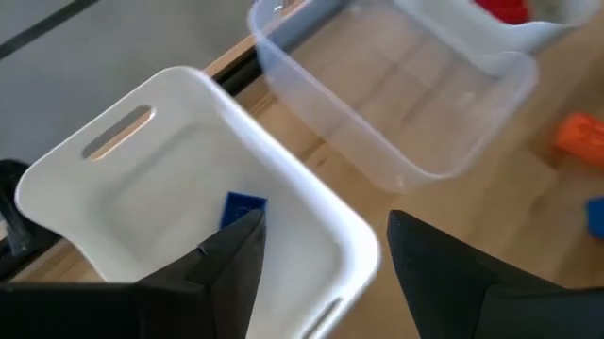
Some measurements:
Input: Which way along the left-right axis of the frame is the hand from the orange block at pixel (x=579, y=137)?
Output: left
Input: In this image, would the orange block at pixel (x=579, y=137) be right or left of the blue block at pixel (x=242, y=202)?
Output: right
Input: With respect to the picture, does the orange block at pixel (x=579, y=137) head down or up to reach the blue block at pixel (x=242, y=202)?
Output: down
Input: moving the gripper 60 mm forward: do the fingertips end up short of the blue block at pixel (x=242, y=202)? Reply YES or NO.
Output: YES
